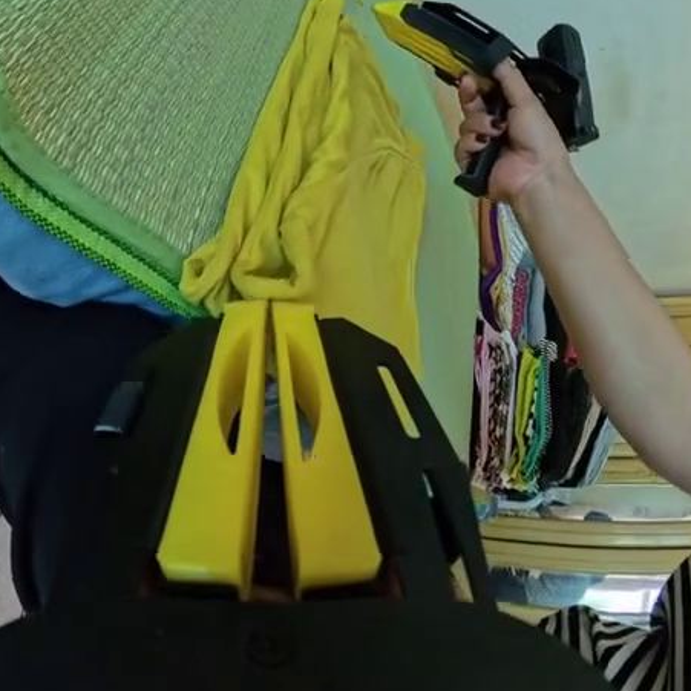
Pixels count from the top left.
1. What's the distance to the spot at [527, 290] from the camera position, in inches? Number only.
70.2
2. Is the spot at [138, 29] nearer to the point the photo was taken from than the spot at [3, 242]?
no
3. Find the distance between the spot at [213, 670] and the camera. Report lengths in inches. Number only.
1.8
4. Is the spot at [11, 6] further away from the camera than the spot at [42, 673]?
yes
